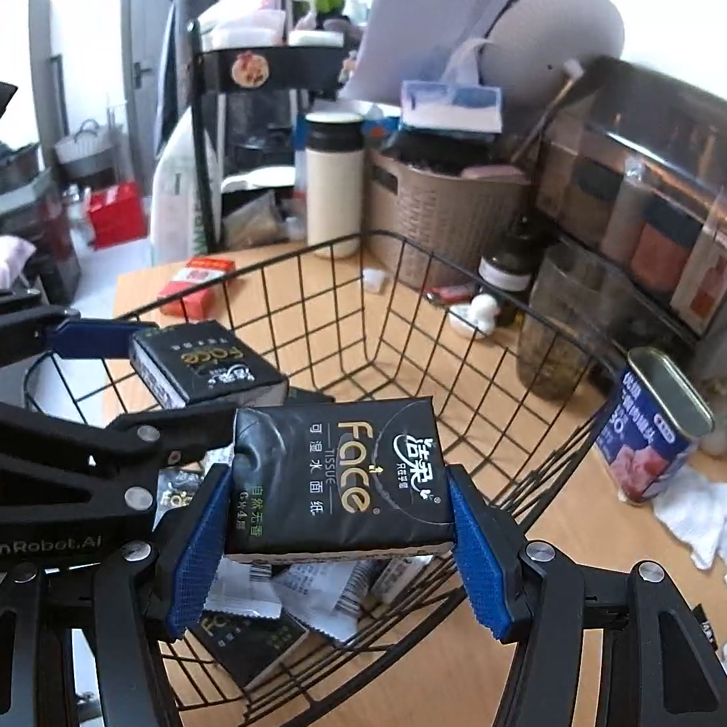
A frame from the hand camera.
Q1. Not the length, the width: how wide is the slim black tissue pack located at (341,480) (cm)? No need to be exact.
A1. Roughly 6 centimetres.

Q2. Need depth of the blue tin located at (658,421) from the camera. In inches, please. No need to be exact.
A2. Roughly 9 inches.

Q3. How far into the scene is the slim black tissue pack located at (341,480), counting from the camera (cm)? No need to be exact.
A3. Roughly 11 centimetres.

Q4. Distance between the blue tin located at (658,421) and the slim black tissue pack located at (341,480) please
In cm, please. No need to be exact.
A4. Roughly 25 centimetres.

